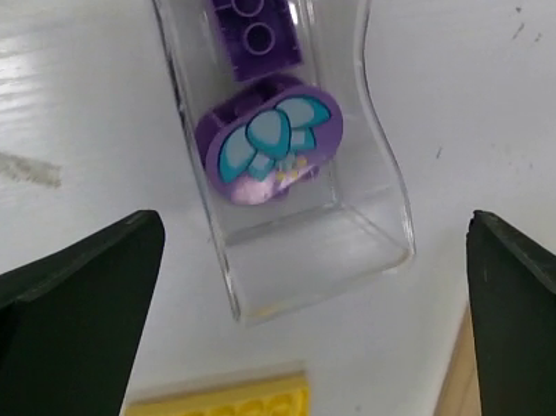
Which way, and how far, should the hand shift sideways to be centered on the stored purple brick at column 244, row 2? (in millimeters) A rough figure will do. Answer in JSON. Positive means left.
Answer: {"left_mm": 25}
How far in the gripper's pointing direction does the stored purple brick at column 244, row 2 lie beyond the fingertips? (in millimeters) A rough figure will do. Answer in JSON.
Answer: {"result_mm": 109}
